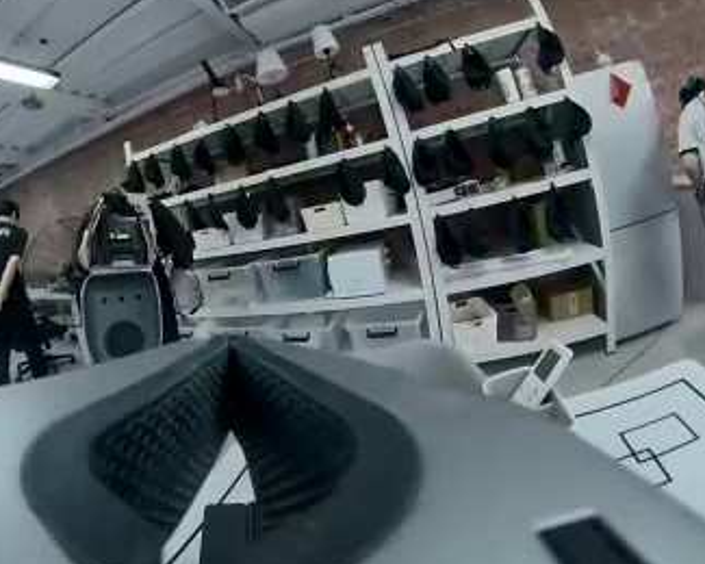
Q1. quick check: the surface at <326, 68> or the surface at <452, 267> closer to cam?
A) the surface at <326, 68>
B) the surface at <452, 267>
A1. B

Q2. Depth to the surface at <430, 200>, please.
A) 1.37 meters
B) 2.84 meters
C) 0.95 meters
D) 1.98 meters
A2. D

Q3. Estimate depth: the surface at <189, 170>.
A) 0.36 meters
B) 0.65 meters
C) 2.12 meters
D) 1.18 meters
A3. C

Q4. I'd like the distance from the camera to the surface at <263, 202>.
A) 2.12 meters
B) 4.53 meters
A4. A

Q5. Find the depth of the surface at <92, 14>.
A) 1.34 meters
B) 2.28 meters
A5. A

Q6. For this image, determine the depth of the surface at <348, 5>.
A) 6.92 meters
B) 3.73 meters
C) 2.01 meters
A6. C

